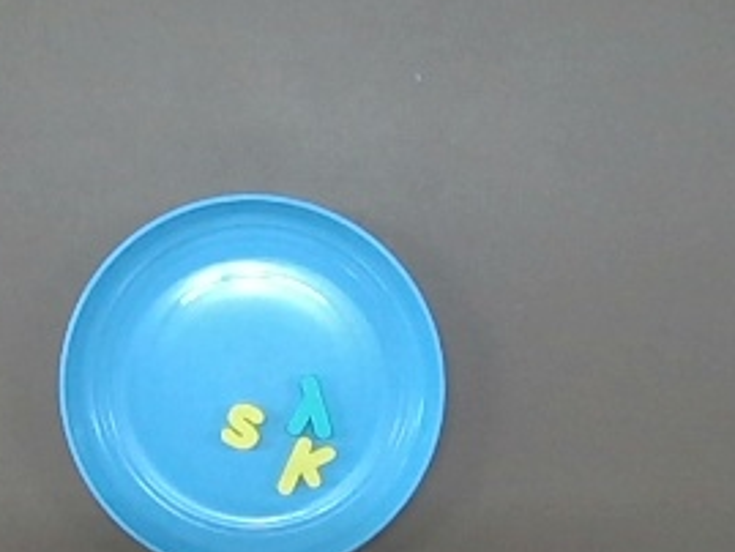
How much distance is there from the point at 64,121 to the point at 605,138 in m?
0.282

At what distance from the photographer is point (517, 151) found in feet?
1.878

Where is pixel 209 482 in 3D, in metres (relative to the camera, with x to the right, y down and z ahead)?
(-0.085, 0.109, 0.549)

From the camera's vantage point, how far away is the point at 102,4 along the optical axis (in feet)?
1.839

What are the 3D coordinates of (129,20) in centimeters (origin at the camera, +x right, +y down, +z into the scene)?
(-12.4, -13.1, 56.1)

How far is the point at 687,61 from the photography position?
0.579 meters

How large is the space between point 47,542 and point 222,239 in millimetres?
190

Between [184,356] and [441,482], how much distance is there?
6.01 inches

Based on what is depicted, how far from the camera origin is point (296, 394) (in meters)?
0.556

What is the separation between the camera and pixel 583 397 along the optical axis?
0.571m

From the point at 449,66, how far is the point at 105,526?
30.3 cm

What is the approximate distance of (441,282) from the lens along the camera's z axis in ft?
1.864

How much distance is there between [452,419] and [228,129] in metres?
0.193

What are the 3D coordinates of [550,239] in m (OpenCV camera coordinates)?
(0.094, -0.017, 0.572)

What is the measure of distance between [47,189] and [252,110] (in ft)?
0.378

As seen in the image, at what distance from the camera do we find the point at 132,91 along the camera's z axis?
56.0 cm

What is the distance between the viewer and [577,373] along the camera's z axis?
57.1 cm

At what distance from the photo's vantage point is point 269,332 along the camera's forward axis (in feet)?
1.824
